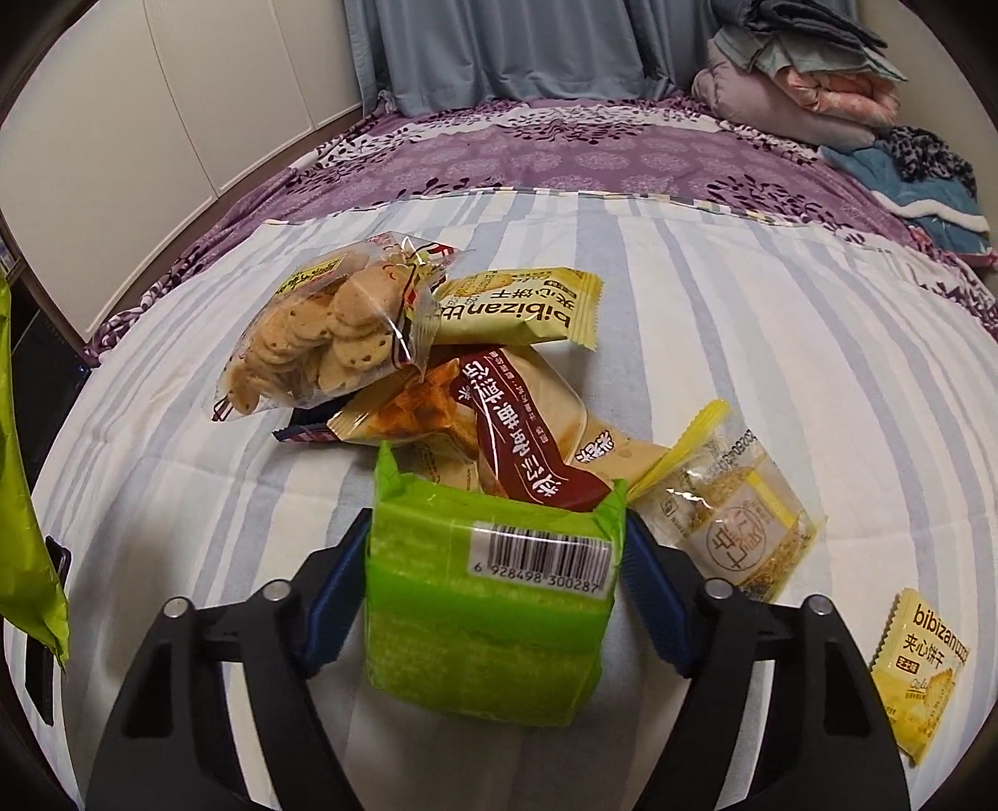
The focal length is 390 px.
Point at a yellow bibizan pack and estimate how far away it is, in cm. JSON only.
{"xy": [517, 306], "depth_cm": 12.3}
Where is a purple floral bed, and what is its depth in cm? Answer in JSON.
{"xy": [529, 149], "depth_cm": 60.5}
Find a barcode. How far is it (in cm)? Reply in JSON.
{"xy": [542, 556], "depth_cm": 7.6}
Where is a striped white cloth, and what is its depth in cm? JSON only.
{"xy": [749, 300], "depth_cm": 18.8}
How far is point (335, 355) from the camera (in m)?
0.120
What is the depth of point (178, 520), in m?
0.145
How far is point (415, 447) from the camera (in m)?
0.137
